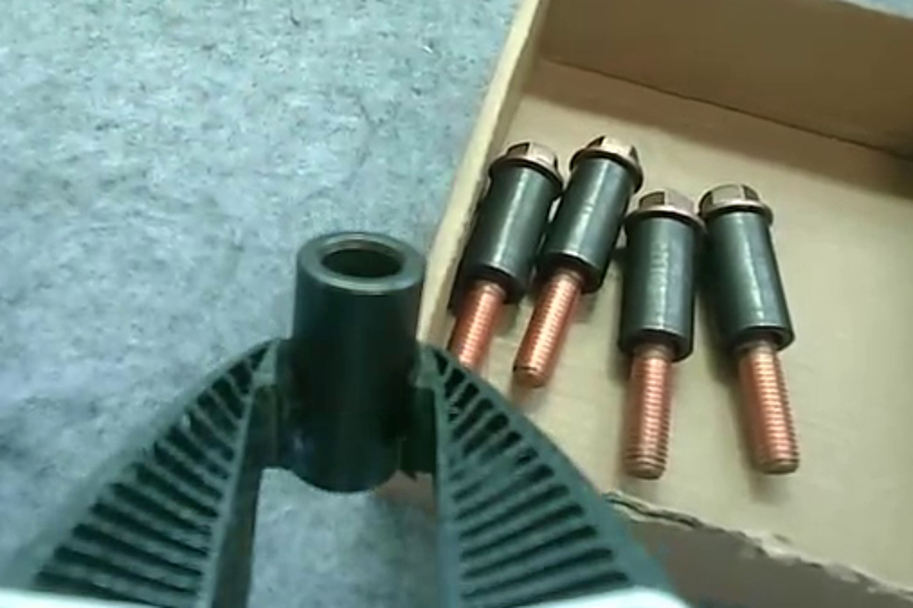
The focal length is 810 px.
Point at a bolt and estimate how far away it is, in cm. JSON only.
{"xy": [744, 283], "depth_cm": 20.4}
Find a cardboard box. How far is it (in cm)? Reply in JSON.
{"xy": [809, 98], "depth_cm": 24.8}
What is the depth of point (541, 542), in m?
0.08
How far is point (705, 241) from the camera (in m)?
0.22
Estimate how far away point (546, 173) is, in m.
0.22
